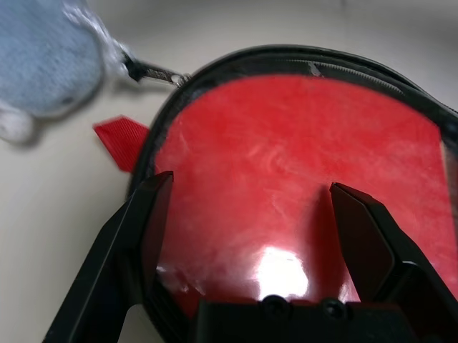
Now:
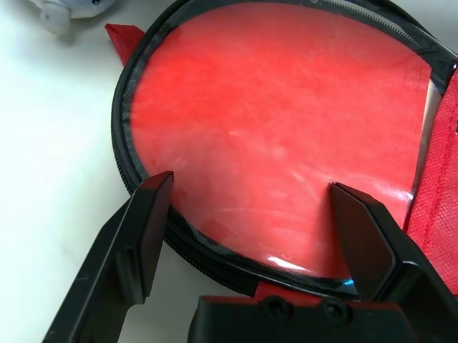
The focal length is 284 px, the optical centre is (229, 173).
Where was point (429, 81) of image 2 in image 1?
[440, 143]
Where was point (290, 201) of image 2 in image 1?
hidden
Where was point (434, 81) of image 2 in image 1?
[444, 142]
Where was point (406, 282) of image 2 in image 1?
on the gripper
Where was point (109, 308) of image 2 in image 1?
on the gripper
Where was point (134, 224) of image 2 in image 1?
on the gripper
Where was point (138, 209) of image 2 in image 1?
on the gripper
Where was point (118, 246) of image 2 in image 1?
on the gripper
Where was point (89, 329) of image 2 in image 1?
on the gripper
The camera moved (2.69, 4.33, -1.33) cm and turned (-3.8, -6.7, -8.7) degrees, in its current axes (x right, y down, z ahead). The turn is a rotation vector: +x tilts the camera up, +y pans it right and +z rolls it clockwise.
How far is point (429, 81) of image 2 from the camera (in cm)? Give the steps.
Match in image 1: (440, 143)
Lens distortion: small
Corrected for the turn = (440, 143) rotated by (3.8, 6.7, 8.7) degrees = (502, 158)
Disparity in y = 158 - 81 = 77 px
Pixels from centre = 158 - 173 = -15 px
Depth = (focal length × move down - pixels from centre × move ahead) / disparity = (284 × 4.33 - (-15) × (-1.33)) / 77 = (1229.72 - 19.95) / 77 = 1209.77 / 77 = 15.7 cm
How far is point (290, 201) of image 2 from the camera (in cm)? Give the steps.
Match in image 1: hidden, so can't triangulate
Depth ≈ 12.5 cm
